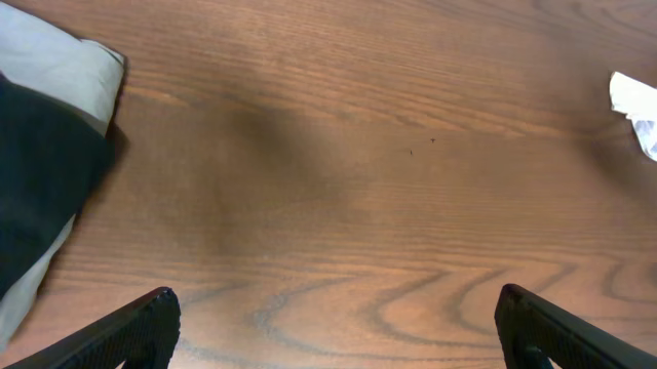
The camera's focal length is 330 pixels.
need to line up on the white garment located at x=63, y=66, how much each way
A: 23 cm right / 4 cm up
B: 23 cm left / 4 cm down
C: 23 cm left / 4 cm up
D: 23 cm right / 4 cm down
C
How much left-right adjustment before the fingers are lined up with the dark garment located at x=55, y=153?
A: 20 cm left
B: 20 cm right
A
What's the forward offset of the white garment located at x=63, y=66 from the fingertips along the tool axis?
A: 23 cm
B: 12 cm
A
